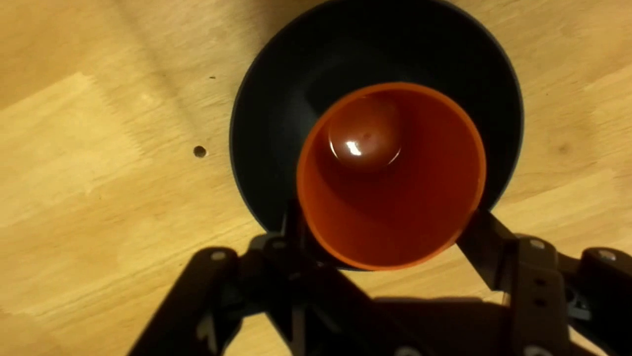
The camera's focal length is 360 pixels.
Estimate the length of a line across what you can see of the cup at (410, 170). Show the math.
Physical size ≈ 7.6 cm
Edges: (299, 199), (484, 152)
Apparent size = sqrt((484 - 299)^2 + (199 - 152)^2) = 191 px
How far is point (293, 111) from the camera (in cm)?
25.1
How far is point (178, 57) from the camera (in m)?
0.247
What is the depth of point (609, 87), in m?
0.264
